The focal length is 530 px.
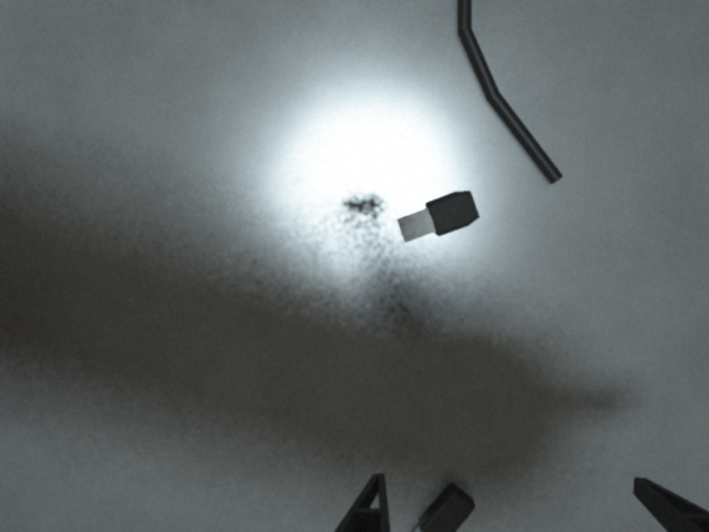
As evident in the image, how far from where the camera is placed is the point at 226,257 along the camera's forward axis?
0.847 ft

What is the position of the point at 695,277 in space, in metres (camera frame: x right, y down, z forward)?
(0.165, 0.006, 0.254)

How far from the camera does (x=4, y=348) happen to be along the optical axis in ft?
0.876

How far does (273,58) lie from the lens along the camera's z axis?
9.67 inches

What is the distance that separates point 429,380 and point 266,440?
0.292ft

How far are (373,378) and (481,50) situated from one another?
0.537 feet

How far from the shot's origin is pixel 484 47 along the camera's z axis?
0.243 metres

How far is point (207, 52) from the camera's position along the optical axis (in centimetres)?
24.6

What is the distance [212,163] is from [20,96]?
0.315 feet

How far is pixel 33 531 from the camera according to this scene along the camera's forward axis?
0.280 metres

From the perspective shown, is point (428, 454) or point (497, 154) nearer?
point (497, 154)

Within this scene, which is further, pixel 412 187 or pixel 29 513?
pixel 29 513

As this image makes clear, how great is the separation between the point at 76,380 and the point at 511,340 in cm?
22.1

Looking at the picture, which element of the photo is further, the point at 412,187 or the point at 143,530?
the point at 143,530

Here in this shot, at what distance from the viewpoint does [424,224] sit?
0.243m

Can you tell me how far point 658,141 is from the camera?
0.808 feet

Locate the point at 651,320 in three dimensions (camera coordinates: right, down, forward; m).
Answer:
(0.146, 0.027, 0.257)
